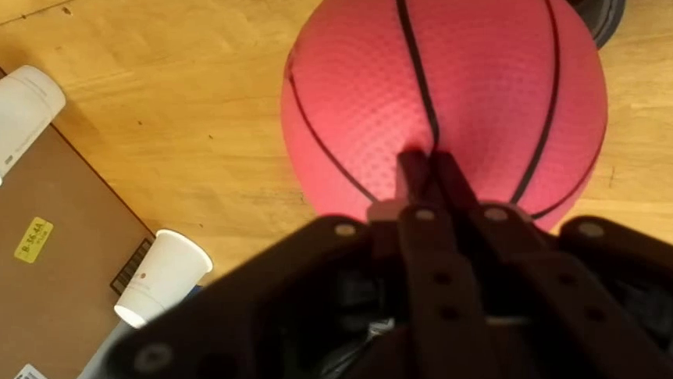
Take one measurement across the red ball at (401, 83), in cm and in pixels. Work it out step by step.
Real size ≈ 10.2 cm
Edge pixels: (284, 77), (605, 94)
Apparent size = sqrt((605 - 284)^2 + (94 - 77)^2) = 321 px
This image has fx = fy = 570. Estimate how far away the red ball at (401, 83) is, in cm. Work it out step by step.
Distance from the camera = focal length * real size / apparent size = 570 * 10.2 / 321 = 18.1 cm
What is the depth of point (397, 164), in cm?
16.2
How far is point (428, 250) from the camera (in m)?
0.108
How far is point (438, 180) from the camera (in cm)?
14.8
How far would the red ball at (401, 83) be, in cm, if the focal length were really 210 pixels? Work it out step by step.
Distance from the camera = focal length * real size / apparent size = 210 * 10.2 / 321 = 6.7 cm
